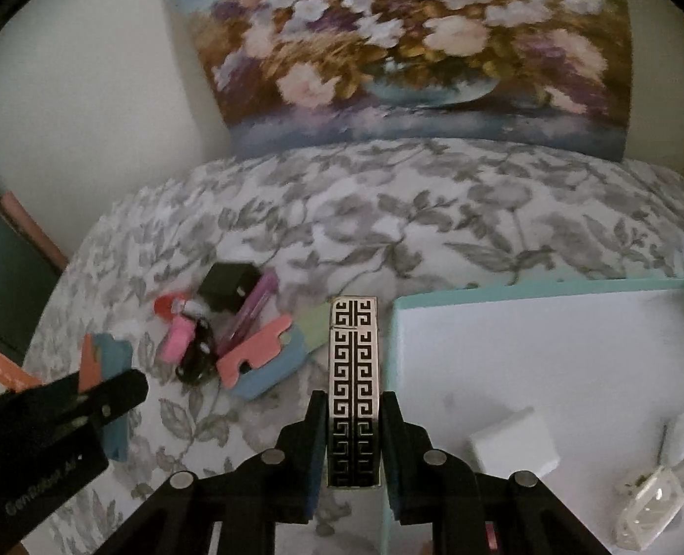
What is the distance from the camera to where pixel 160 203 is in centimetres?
47.4

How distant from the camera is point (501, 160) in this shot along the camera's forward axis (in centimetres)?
30.2

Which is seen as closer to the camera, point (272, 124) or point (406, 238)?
point (406, 238)

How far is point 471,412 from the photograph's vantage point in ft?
0.525

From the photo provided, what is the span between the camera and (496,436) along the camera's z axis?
0.413 ft

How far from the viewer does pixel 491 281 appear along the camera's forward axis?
8.34 inches

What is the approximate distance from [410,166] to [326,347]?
0.749 ft

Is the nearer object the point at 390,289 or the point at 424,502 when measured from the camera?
the point at 424,502

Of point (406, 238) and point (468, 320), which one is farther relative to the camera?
point (406, 238)

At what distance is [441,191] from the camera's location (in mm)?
287

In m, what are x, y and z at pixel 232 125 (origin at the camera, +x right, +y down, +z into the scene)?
(-0.170, -0.245, 0.413)

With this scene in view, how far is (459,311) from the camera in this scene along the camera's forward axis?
0.632ft

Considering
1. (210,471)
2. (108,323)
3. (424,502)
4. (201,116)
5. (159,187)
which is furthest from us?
(159,187)

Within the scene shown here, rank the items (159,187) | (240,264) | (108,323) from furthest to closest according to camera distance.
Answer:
(159,187)
(108,323)
(240,264)

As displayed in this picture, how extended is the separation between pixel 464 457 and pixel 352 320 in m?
0.112

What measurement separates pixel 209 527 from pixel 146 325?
0.301m

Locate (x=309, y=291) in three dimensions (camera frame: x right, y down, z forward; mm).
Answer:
(-27, 12, 251)

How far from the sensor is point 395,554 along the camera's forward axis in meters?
0.118

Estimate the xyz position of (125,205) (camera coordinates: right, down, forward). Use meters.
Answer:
(-0.496, -0.185, 0.557)

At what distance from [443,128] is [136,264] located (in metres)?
0.464

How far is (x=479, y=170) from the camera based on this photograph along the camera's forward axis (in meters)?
0.297

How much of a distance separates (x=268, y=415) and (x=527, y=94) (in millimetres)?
437

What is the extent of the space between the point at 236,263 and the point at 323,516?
0.214 meters
